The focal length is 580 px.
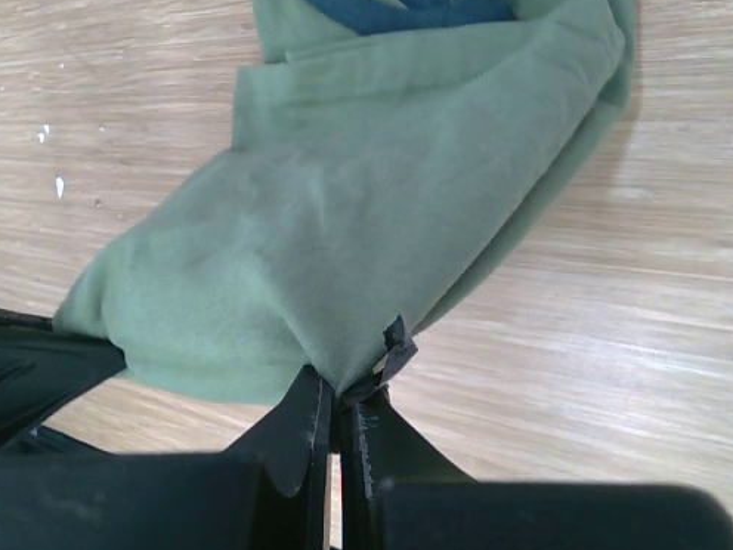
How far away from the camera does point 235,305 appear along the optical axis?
182mm

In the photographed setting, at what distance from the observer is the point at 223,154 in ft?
1.12

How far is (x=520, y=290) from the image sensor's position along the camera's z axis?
0.939 feet

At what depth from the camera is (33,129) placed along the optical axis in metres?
0.45

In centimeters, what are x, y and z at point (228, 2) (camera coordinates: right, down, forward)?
(-8.1, -15.9, 33.9)

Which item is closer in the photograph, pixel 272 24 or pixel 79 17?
pixel 272 24

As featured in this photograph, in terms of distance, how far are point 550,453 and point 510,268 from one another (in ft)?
0.32

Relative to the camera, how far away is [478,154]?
240mm

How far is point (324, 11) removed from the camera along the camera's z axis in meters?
0.30

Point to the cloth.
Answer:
[348,238]

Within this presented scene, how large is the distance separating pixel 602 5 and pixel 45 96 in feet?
1.29

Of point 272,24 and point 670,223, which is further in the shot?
point 272,24

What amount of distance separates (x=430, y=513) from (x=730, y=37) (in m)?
0.26

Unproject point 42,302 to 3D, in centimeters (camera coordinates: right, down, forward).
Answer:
(-28.1, 2.4, 49.0)

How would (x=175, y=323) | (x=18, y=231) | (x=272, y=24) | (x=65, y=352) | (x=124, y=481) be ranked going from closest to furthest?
(x=124, y=481)
(x=175, y=323)
(x=65, y=352)
(x=272, y=24)
(x=18, y=231)

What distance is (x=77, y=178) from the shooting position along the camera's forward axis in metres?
0.43

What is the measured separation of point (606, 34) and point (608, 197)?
0.220 ft

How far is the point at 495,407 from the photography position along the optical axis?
0.997ft
